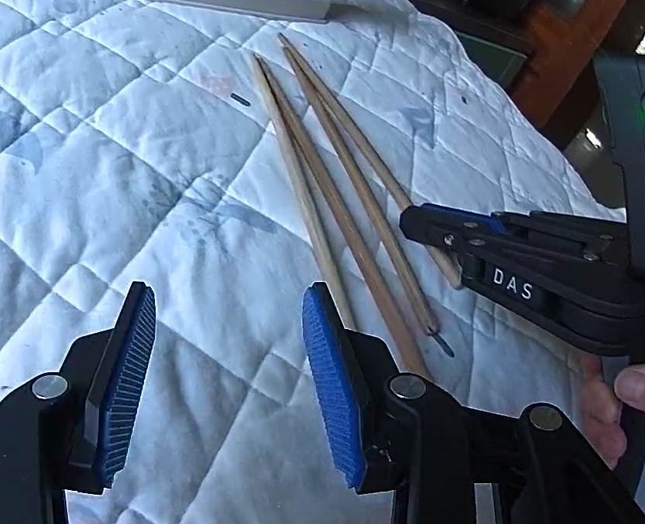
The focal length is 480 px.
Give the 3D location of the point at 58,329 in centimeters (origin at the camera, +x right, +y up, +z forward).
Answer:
(-8.8, -2.6, 14.3)

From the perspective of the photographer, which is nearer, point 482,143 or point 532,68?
point 482,143

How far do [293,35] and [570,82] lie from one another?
939 millimetres

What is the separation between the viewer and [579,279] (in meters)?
0.16

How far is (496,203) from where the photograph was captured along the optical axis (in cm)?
33.2

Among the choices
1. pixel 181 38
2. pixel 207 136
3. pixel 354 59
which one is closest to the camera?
pixel 207 136

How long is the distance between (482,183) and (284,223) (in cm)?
18.6

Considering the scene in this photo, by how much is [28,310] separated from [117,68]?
0.16 m

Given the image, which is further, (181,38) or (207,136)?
(181,38)

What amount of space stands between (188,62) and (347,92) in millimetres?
124

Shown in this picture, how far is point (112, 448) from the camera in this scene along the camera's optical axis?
0.07 m

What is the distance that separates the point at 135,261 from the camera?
174 mm

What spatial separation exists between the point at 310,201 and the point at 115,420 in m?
0.17

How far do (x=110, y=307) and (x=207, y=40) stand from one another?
0.22m

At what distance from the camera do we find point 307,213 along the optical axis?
23.1 cm

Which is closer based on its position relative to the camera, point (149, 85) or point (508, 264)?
point (508, 264)

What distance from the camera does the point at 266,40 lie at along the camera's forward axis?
1.095 ft

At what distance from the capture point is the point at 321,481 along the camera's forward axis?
0.16m

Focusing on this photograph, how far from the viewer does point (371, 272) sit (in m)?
0.23

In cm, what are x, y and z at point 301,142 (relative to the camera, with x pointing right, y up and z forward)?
(-1.1, 6.7, 26.4)

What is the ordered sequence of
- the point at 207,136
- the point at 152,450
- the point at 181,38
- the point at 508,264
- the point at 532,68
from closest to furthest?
the point at 152,450 → the point at 508,264 → the point at 207,136 → the point at 181,38 → the point at 532,68

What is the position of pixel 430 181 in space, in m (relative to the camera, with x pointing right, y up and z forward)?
(0.073, 0.051, 0.308)

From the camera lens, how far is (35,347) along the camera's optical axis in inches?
5.30
